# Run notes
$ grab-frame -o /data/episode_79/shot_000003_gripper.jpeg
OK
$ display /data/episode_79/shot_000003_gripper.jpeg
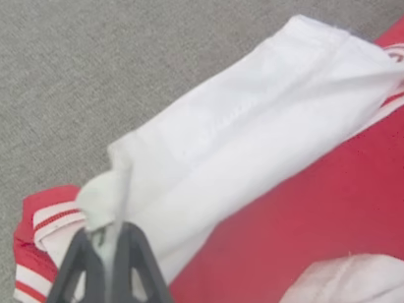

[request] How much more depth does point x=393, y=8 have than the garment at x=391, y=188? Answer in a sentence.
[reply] The front-to-back separation from the garment at x=391, y=188 back to point x=393, y=8 is 74 mm.
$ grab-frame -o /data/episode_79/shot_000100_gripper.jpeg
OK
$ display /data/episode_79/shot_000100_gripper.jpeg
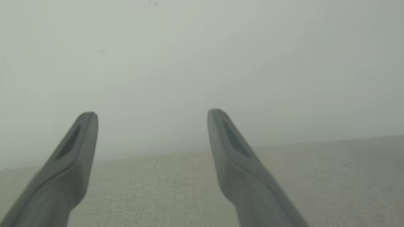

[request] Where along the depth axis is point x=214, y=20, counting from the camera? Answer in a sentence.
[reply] The depth of point x=214, y=20 is 573 mm.
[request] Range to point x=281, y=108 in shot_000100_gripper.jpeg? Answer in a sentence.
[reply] From the lens, point x=281, y=108 in shot_000100_gripper.jpeg is about 691 mm away.
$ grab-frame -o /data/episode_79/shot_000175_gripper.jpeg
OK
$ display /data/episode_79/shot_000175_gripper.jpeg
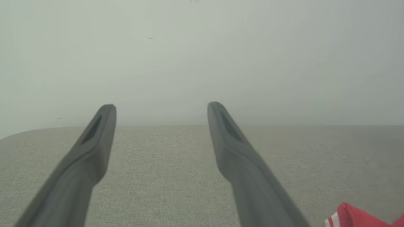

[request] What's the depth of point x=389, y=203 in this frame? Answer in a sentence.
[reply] Along the camera's viewing axis, point x=389, y=203 is 325 mm out.
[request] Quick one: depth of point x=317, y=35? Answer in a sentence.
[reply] Measured from the camera, point x=317, y=35 is 618 mm away.
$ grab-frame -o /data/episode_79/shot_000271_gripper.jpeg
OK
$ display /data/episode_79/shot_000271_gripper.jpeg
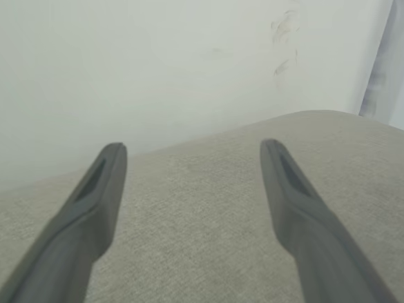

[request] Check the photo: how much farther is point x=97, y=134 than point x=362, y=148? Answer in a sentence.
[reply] Relative to the camera, point x=97, y=134 is deeper than point x=362, y=148 by 82 mm.
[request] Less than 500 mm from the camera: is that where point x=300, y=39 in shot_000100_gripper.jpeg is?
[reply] no
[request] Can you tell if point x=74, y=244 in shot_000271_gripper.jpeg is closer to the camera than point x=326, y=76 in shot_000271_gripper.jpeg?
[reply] yes
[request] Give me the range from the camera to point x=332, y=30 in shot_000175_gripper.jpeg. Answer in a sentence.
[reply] Point x=332, y=30 in shot_000175_gripper.jpeg is at a depth of 617 mm.
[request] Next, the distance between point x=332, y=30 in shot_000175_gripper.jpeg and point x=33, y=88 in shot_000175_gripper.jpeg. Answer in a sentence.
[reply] Between point x=332, y=30 in shot_000175_gripper.jpeg and point x=33, y=88 in shot_000175_gripper.jpeg, the distance is 810 mm.
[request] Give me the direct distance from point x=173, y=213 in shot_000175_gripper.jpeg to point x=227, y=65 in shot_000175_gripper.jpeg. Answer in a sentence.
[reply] The estimated distance from point x=227, y=65 in shot_000175_gripper.jpeg to point x=173, y=213 in shot_000175_gripper.jpeg is 430 mm.
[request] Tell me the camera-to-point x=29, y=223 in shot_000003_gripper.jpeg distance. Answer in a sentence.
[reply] From where the picture was taken, point x=29, y=223 in shot_000003_gripper.jpeg is about 229 mm away.
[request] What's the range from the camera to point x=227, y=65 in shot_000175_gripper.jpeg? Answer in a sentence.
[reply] The distance from the camera to point x=227, y=65 in shot_000175_gripper.jpeg is 622 mm.
